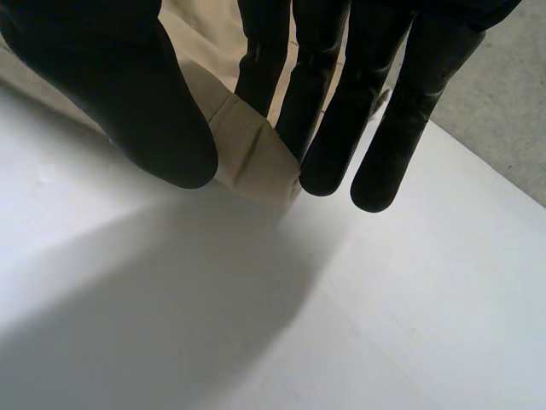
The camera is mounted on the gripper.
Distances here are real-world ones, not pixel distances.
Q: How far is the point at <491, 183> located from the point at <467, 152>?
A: 7 cm
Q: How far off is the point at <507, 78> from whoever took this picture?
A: 53 cm
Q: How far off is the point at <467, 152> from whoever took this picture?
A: 57 cm
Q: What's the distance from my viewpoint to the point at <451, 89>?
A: 58 cm
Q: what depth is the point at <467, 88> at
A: 57 cm
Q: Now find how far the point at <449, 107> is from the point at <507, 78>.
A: 9 cm
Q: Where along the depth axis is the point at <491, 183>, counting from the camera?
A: 52 cm
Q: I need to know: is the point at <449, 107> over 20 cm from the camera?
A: Yes
